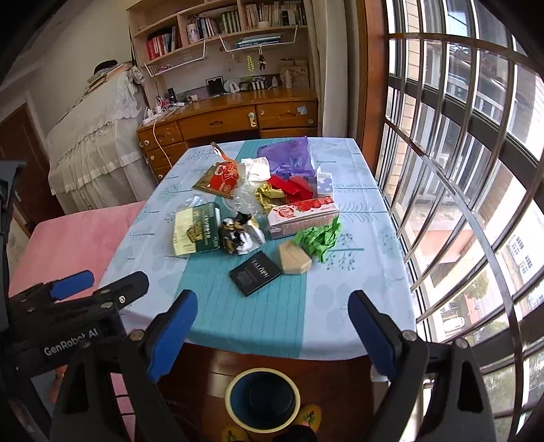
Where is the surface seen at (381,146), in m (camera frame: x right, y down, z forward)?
(0.486, -0.392, 0.781)

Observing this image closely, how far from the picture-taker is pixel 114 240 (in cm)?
63.3

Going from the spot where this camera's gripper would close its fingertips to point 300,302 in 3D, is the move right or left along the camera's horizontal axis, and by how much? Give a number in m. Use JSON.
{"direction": "right", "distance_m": 0.041}

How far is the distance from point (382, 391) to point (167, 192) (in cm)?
97.6

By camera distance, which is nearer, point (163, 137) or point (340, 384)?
point (340, 384)

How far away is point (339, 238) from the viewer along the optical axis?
14.84 inches

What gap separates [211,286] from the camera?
34.1 cm

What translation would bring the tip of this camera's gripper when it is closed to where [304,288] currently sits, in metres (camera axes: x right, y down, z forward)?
(0.050, 0.050, 0.192)

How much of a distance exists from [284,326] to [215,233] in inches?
7.91

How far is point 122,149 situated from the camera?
1069 millimetres

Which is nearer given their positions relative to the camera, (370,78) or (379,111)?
(370,78)

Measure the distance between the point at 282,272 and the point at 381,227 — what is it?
0.727 ft

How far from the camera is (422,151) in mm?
467

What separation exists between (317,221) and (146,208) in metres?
0.47

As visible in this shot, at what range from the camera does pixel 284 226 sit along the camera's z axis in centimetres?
37.1

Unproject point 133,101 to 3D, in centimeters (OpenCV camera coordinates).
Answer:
(-98.5, -93.9, 100.0)

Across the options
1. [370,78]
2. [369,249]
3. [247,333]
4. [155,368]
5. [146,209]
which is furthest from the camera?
[370,78]

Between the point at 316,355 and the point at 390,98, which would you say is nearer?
the point at 316,355

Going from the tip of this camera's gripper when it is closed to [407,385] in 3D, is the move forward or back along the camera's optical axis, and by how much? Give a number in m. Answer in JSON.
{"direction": "back", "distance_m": 0.083}

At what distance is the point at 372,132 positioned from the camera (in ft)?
2.49

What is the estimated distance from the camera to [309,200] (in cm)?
39.9

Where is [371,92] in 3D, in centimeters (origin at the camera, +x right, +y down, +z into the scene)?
(39.8, -56.8, 62.3)

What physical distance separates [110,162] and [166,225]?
1.22 meters

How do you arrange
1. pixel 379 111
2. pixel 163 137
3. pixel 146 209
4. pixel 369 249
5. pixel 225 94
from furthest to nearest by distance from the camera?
pixel 225 94, pixel 163 137, pixel 379 111, pixel 146 209, pixel 369 249

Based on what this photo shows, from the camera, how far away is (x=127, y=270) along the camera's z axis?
0.38 m

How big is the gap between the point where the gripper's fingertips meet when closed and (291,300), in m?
0.20

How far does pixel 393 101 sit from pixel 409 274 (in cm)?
66.9
